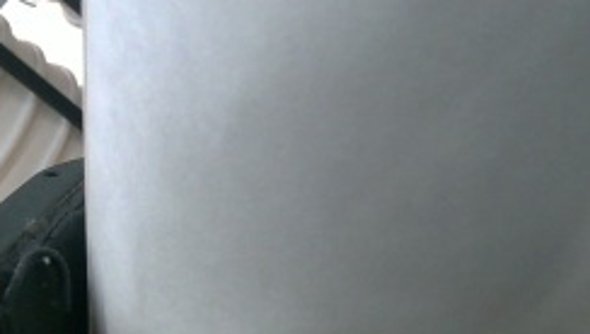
Q1. Who's farther from the camera here, the spot at x=274, y=127 or the spot at x=13, y=272? Reply in plain English.
A1. That would be the spot at x=13, y=272.

Q2. What's the z-distance of the spot at x=1, y=298 from the camera? Use centimetres. Reply in plain English.
A2. Its depth is about 6.5 centimetres.

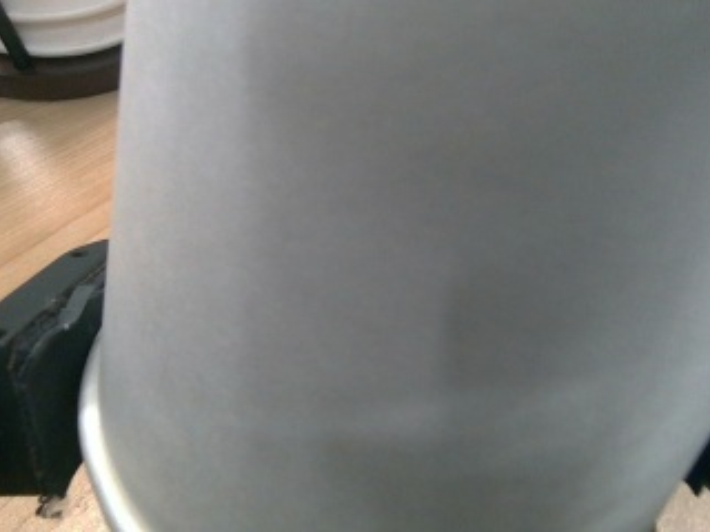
Q3. Who's farther from the camera here, the spot at x=45, y=236 or the spot at x=3, y=111? Reply in plain English.
A3. That would be the spot at x=3, y=111.

Q4. What's the z-distance of the spot at x=78, y=29 from the camera? Use centimetres. Reply in plain English.
A4. Its depth is about 18.6 centimetres.

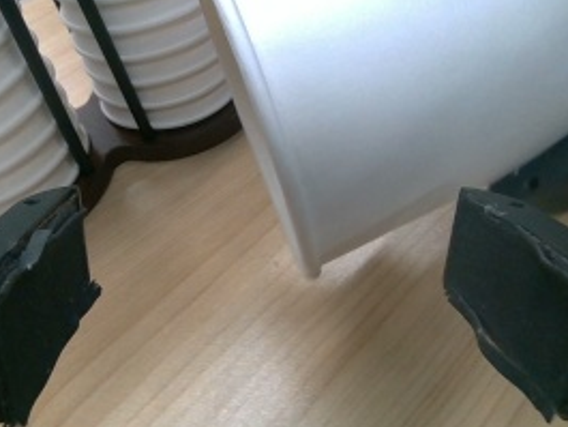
Q5. Who's farther from the camera here, the spot at x=11, y=234 or the spot at x=82, y=89? Reply in plain English.
A5. That would be the spot at x=82, y=89.

Q6. What's the z-distance of the spot at x=28, y=292 from the camera? Use centimetres. Reply in plain English.
A6. Its depth is about 7.5 centimetres.

